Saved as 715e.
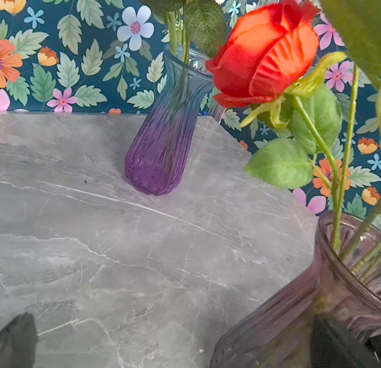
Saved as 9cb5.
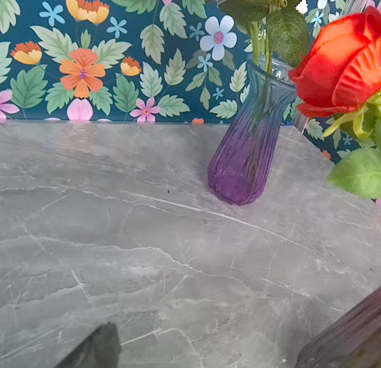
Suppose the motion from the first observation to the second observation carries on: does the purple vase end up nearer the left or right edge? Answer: right
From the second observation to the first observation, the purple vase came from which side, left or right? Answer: right
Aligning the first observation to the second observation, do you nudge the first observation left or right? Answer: right
